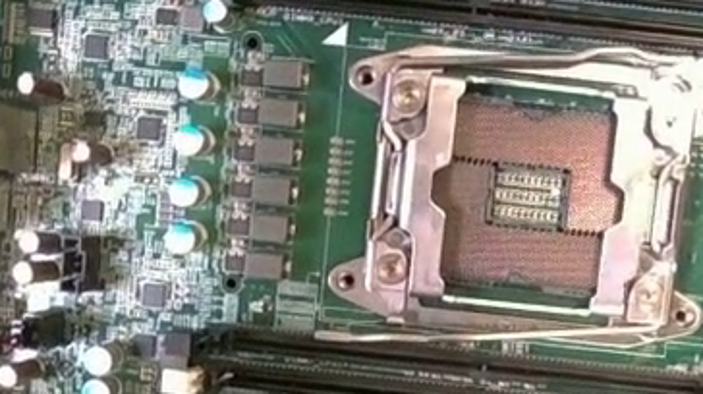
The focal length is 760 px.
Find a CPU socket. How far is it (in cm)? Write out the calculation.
Location: (530, 178)
Edges: (521, 330), (527, 56)
Size in the image = sqrt((527 - 521)^2 + (330 - 56)^2) = 274 px
Real size: about 7.4 cm
Distance from the camera = focal length * real size / size in the image = 760 * 7.4 / 274 = 20.5 cm
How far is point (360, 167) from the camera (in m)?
0.209
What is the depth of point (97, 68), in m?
0.209
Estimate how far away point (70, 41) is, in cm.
20.8
